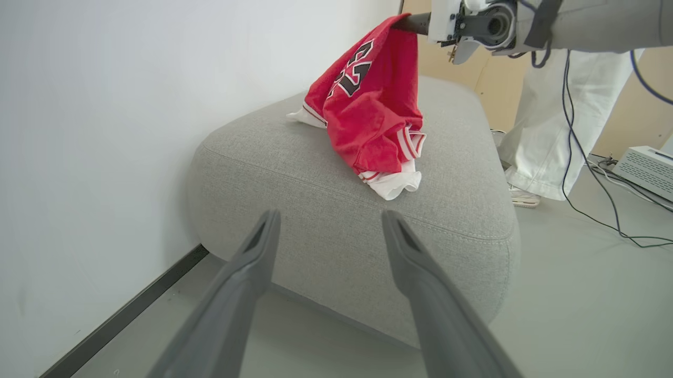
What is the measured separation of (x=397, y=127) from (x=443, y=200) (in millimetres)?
114

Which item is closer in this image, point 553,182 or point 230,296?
point 230,296

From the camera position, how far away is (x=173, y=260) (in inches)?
21.54

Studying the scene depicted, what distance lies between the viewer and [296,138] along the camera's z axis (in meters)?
0.417

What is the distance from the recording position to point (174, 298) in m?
0.536

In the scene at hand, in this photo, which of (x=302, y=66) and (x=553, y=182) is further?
(x=553, y=182)

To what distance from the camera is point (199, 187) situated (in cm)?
43.2

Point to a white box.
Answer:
(644, 168)

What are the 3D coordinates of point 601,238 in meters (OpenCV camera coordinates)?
(0.966, 0.202, 0.892)

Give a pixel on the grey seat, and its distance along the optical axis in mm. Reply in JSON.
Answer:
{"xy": [316, 173], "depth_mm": 366}

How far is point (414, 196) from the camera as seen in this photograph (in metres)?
0.340

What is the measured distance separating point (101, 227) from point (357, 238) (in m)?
0.400

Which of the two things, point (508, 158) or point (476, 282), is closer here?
point (476, 282)

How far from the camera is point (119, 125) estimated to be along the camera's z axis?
364 mm

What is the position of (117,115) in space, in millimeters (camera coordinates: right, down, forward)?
(-317, -98, 357)

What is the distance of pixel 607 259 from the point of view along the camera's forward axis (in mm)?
803

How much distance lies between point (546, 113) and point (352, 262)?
947 millimetres

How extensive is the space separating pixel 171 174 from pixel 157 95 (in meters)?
0.146

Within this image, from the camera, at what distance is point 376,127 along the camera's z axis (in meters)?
0.314

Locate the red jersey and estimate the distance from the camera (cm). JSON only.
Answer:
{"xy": [368, 104], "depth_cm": 31.4}
